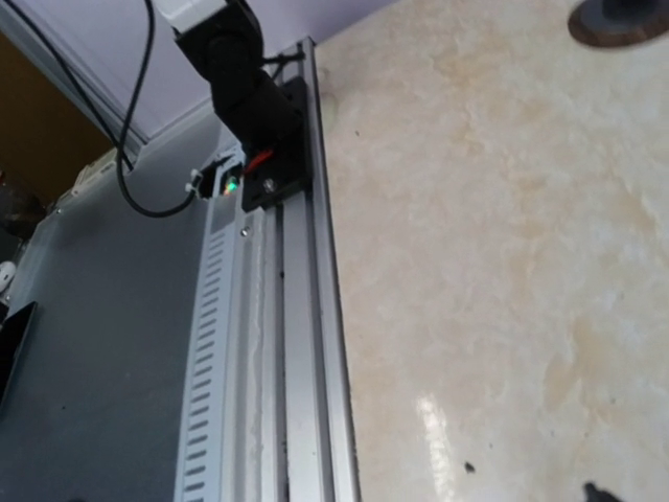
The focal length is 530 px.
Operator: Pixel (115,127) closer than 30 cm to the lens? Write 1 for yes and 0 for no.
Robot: 0
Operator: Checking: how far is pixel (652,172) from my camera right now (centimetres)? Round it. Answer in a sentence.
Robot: Pixel (652,172) sits 27 cm from the camera.
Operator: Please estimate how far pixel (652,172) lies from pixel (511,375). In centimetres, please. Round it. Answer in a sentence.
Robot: Measured point to point, pixel (652,172) and pixel (511,375) are 14 cm apart.
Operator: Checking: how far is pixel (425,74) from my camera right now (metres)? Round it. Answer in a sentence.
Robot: Measured from the camera, pixel (425,74) is 0.46 m away.
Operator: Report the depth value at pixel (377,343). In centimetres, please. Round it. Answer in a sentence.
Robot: The camera sees pixel (377,343) at a depth of 31 cm.
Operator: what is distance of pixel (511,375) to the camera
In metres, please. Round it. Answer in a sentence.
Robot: Relative to the camera, pixel (511,375) sits at a depth of 0.25 m.
